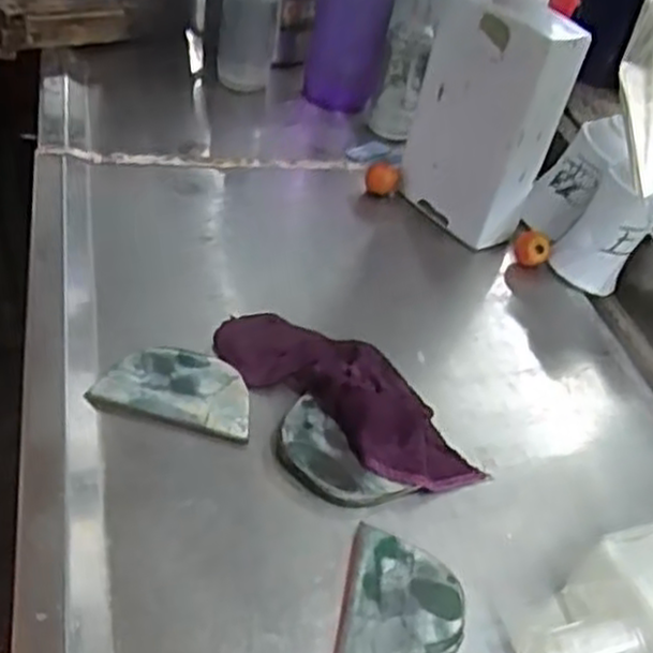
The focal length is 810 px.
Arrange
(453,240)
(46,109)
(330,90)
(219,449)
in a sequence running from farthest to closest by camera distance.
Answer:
1. (330,90)
2. (46,109)
3. (453,240)
4. (219,449)

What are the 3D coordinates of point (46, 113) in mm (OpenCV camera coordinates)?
(-269, -203, 772)

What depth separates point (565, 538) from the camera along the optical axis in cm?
47.8

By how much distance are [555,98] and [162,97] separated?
0.410 meters

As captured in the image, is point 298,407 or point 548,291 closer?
point 298,407

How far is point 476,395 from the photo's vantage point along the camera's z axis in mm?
550

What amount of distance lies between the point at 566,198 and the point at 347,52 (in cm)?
30.0

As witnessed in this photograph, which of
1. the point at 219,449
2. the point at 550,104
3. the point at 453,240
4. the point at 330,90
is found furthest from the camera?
the point at 330,90

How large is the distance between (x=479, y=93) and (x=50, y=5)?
46.1 cm

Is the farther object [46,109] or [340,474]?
[46,109]

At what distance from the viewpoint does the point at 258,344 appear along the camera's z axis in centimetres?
52.2

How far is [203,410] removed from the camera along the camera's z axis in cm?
47.8

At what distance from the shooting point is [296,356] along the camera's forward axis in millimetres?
516

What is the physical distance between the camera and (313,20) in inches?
34.11

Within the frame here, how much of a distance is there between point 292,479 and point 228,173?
0.348 meters

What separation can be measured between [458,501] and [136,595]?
0.643 feet

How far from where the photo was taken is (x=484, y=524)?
0.467m

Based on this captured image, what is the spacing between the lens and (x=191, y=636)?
0.366 meters

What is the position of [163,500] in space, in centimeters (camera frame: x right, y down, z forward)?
(-8.8, 9.4, 42.6)

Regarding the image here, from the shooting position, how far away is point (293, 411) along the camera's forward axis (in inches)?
19.23

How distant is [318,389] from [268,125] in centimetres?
40.8

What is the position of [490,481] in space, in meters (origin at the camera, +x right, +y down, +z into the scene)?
(0.097, 0.094, 0.488)

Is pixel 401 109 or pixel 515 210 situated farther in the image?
pixel 401 109
